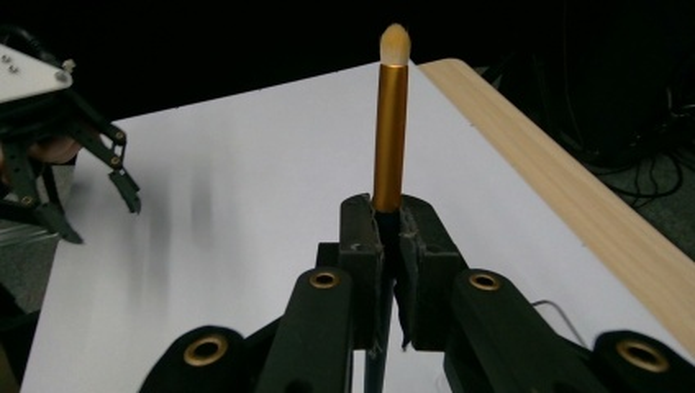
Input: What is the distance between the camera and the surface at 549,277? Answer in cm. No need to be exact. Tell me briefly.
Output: The estimated depth of the surface at 549,277 from the camera is 32 centimetres.
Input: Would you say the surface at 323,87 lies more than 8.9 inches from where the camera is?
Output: yes
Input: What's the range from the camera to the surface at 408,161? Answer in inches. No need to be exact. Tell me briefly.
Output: Along the camera's viewing axis, the surface at 408,161 is 17 inches out.
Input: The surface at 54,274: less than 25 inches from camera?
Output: yes
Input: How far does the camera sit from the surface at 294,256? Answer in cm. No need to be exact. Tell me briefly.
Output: The camera is separated from the surface at 294,256 by 35 centimetres.
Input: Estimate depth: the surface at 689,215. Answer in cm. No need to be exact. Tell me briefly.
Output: The camera is separated from the surface at 689,215 by 115 centimetres.
